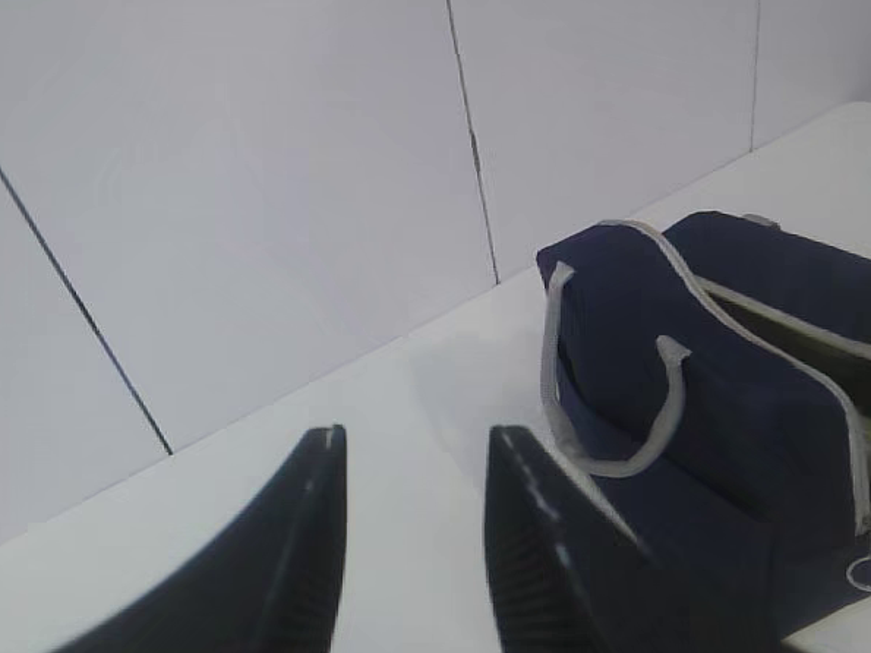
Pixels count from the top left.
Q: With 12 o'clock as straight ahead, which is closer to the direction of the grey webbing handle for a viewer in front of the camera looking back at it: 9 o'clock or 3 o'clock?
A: 9 o'clock
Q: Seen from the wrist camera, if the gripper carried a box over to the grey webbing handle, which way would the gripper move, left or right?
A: right
